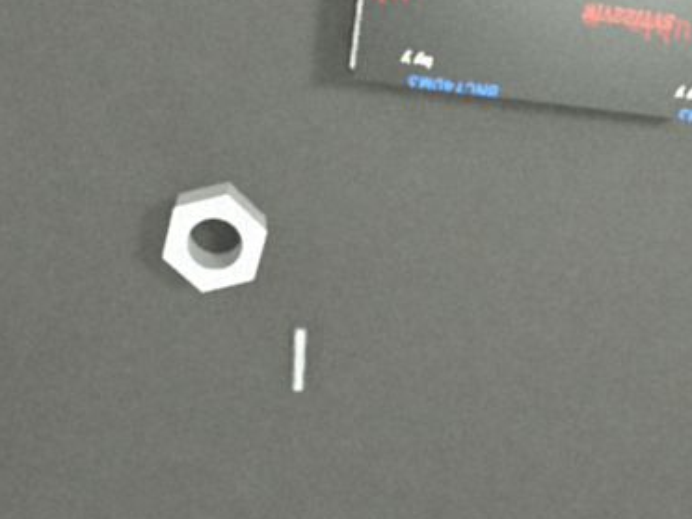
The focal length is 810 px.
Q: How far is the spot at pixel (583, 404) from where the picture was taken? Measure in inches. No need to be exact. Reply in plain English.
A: 17 inches or so.
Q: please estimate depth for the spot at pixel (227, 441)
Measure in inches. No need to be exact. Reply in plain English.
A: Somewhere near 16 inches.
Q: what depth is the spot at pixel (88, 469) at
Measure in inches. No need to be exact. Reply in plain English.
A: Roughly 16 inches from the viewpoint.
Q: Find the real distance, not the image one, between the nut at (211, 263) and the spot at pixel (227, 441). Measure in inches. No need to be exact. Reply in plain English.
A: Best guess: 4 inches.
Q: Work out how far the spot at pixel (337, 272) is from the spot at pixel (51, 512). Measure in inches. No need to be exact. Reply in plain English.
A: Just about 8 inches.
